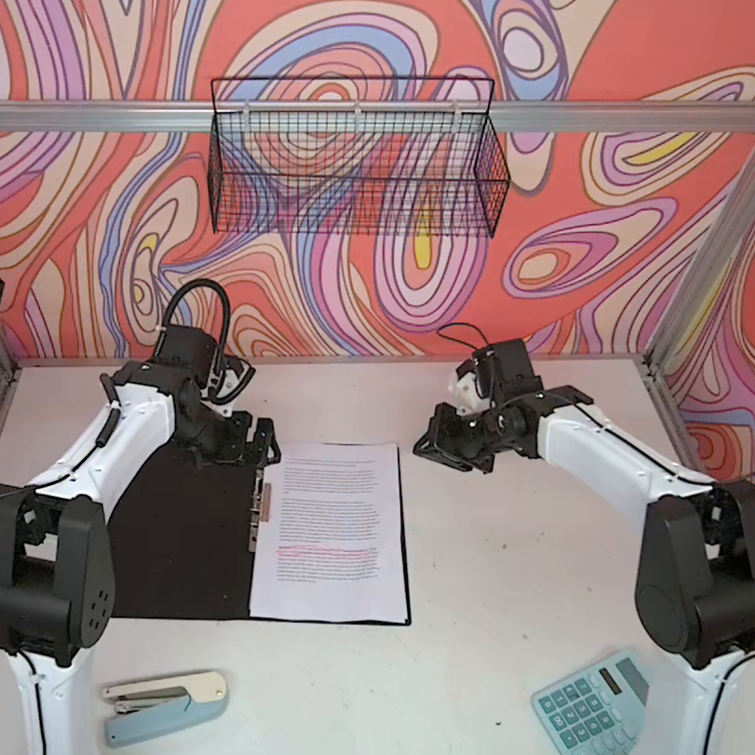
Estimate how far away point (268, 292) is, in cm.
117.9
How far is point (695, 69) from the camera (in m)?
0.911
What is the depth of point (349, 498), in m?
1.050
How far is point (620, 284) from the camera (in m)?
1.171
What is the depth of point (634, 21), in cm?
85.7
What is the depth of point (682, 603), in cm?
52.9
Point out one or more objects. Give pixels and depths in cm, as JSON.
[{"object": "blue white stapler", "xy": [160, 704], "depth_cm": 82.3}]
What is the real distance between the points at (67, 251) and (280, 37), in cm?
47.0
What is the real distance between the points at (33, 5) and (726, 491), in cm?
92.6
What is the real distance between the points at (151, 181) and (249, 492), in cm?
49.0
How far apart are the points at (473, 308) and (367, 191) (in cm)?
30.5
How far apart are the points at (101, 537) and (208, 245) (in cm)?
67.7
